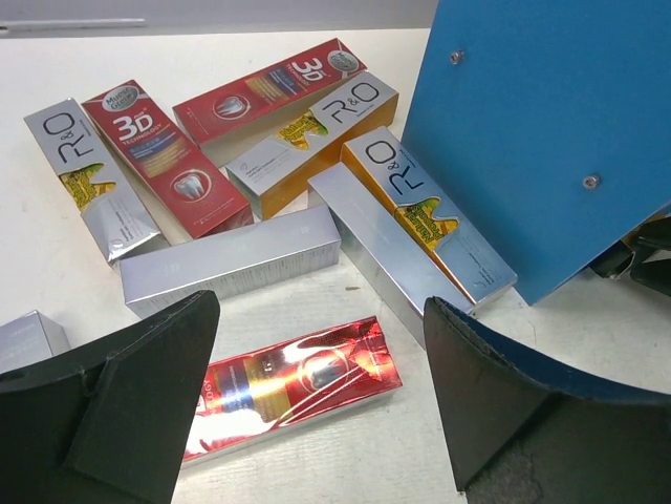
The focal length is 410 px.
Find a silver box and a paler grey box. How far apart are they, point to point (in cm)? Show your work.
Silver box: pixel (243, 259), depth: about 31.5 cm
Paler grey box: pixel (120, 223), depth: about 32.6 cm
Gap in the image plane: about 10.6 cm
Depth gap = 32.6 - 31.5 = 1.1 cm
Total distance = sqrt(gap in the image plane^2 + depth gap^2) = sqrt(10.6^2 + 1.1^2) = 10.7 cm
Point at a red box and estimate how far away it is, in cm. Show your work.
Location: (180, 175)
Edge pixels: (146, 181), (191, 142)
Apparent span = sqrt((191 - 146)^2 + (181 - 142)^2) = 60 px
Actual span: about 5.4 cm
Depth = focal length * actual span / apparent span = 410 * 5.4 / 60 = 36.9 cm
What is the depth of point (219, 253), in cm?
31.6
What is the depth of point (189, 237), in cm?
35.5
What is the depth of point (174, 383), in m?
0.11
